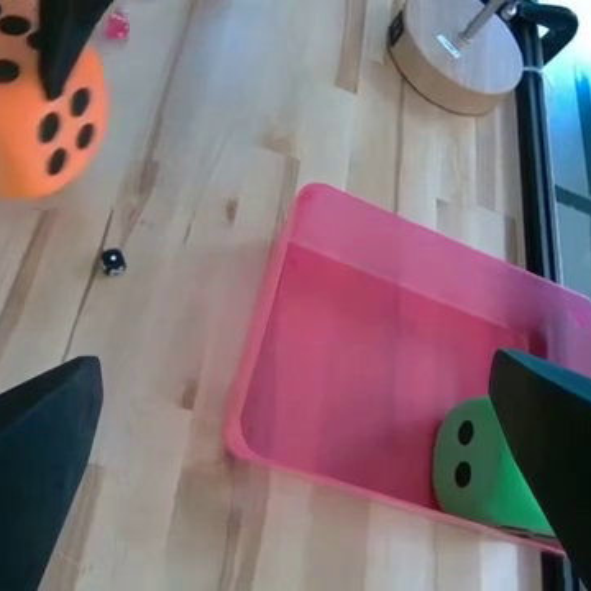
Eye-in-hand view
* **up/down move to align with the orange die at (0, 79) (tool frame):** 61 millimetres up
* **the orange die at (0, 79) ahead of fingertips along the approach axis:** 180 millimetres
* **the pink tray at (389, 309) along-axis offset from the jaw tips:** 298 millimetres
* **gripper centering move for the green die at (481, 486):** 126 millimetres to the right / 172 millimetres down
* **the orange die at (0, 79) lateral position vs fingertips:** 135 millimetres to the left
* **the green die at (481, 486) distance from lens:** 330 millimetres
* **end effector lateral offset to the pink tray:** 92 millimetres to the right
